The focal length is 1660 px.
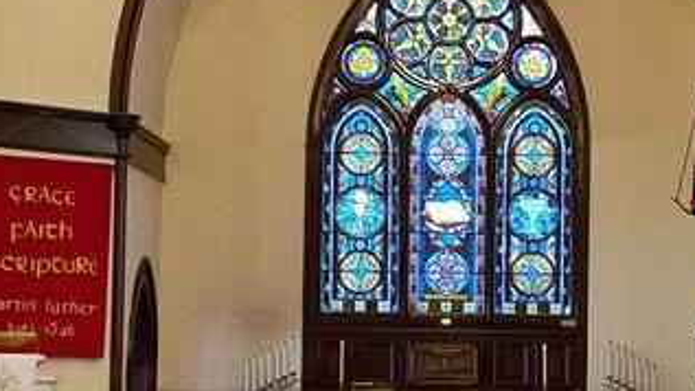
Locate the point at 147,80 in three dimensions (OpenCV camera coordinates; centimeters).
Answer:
(-175, -101, 1483)

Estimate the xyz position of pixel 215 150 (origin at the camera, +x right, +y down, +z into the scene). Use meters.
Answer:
(-1.25, -0.43, 16.01)

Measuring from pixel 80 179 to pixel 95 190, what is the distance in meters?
0.17

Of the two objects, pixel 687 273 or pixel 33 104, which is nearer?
pixel 33 104

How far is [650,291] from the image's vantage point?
15742mm

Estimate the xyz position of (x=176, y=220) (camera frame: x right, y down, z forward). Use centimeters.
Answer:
(-161, 24, 1589)

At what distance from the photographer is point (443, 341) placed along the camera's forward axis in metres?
15.9

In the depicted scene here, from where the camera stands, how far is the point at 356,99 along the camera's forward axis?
16416 mm

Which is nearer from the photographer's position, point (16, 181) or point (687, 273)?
point (16, 181)

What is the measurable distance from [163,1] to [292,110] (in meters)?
2.05

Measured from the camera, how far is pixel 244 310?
15.9 metres

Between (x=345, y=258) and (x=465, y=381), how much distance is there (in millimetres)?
1685

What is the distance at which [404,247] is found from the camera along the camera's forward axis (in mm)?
16236

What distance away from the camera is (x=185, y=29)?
632 inches

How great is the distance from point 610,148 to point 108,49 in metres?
5.15

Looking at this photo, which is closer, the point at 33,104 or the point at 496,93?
the point at 33,104

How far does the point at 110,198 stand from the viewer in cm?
1357

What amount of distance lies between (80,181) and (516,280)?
15.7 ft

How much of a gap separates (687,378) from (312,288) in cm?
367

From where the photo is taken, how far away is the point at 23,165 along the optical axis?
1299 centimetres

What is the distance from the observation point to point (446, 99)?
16.5 metres
